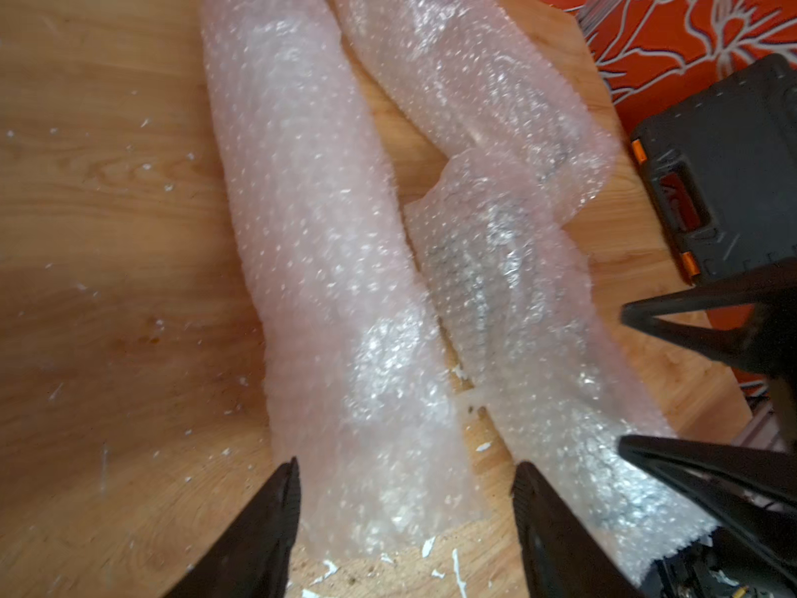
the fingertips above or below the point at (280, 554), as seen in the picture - above
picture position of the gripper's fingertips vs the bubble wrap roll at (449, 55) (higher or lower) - lower
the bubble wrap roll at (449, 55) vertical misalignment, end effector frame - up 12.5 cm
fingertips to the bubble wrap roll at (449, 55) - 29.4 cm
